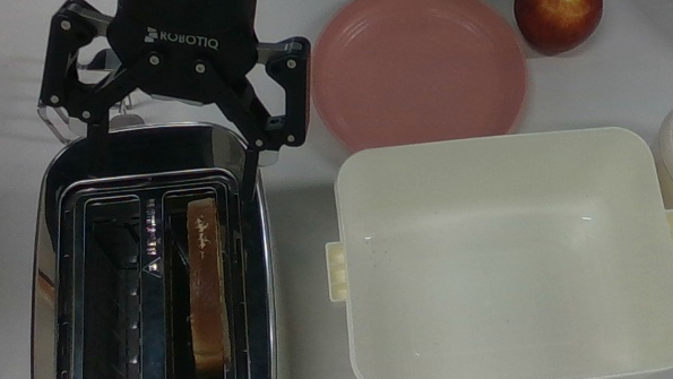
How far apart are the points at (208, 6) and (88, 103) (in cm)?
10.5
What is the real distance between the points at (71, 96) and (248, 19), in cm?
11.7
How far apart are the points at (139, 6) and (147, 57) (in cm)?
3.6
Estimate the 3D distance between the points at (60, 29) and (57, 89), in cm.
3.7
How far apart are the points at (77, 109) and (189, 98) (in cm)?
6.5
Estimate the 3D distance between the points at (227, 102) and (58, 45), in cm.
9.8
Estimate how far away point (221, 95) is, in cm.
56.3
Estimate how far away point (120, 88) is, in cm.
56.3
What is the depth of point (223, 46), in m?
0.556
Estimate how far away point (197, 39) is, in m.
0.554
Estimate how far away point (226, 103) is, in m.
0.565
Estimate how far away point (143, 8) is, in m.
0.523
